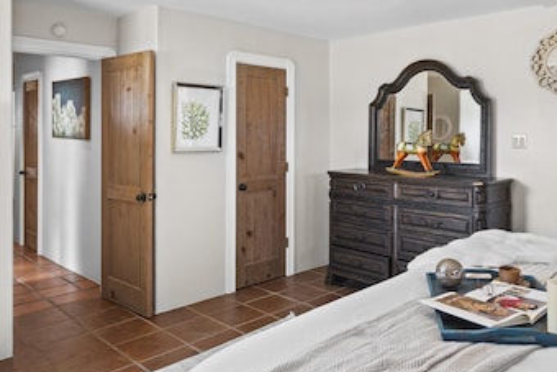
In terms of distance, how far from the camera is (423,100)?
4.30 m

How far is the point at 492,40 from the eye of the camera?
12.5 ft

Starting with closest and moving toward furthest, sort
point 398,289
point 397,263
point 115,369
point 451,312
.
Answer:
point 451,312 → point 398,289 → point 115,369 → point 397,263

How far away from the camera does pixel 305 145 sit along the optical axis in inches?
199

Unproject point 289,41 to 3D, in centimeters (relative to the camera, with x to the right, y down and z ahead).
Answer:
(11, -138, 481)

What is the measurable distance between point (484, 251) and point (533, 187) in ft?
5.33

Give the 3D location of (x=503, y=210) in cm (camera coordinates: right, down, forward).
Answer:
(170, 18, 373)

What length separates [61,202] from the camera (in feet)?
18.2

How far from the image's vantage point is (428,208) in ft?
12.7

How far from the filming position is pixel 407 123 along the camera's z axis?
14.6 ft

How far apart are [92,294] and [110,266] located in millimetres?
360

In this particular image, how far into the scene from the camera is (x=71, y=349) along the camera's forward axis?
359 centimetres

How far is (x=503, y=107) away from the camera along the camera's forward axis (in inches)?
149

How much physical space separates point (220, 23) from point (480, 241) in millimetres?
2848

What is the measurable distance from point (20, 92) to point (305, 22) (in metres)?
3.91

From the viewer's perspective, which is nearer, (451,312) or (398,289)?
(451,312)

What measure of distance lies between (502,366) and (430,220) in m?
2.70

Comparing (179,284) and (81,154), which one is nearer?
(179,284)

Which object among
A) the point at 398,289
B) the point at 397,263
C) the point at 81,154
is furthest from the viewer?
the point at 81,154

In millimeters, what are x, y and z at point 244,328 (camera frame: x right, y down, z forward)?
(-213, 984, 3811)

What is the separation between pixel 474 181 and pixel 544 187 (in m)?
0.53

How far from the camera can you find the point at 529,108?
142 inches

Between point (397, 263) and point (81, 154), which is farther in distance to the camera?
point (81, 154)
